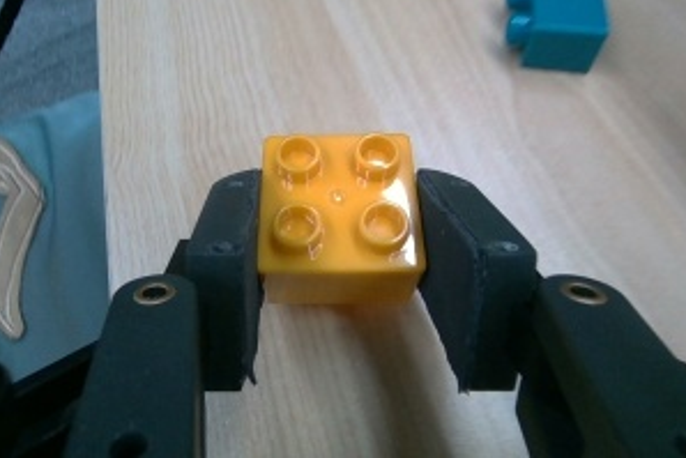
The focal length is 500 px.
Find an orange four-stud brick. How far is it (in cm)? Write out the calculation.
Position in the image: (339, 217)
Opposite edges: (341, 134), (341, 304)
Apparent size = 304 − 134 = 170 px
Real size ≈ 3.2 cm
Distance = focal length × real size / apparent size = 500 × 3.2 / 170 = 9.4 cm
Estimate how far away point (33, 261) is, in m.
0.205
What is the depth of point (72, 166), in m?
0.222
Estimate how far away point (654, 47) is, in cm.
14.7
